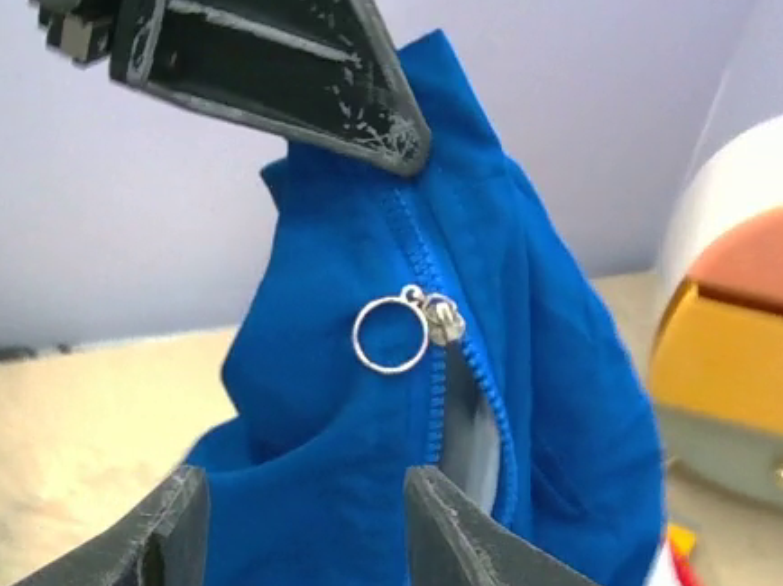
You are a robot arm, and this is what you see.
how far do the fingers have to go forward to get to the blue fabric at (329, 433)
Round it.
5 centimetres.
How much left-right adjustment before the fingers are lined up with the blue zipper teeth at (403, 217)? Round it.
Right: 3 centimetres.
Given the gripper's current pointing direction, how far ahead of the fingertips is the blue zipper teeth at (403, 217)? Round it.
10 centimetres.
Can you confirm the jaws are lined up with the blue fabric to within 3.4 centimetres? True or false?
False.
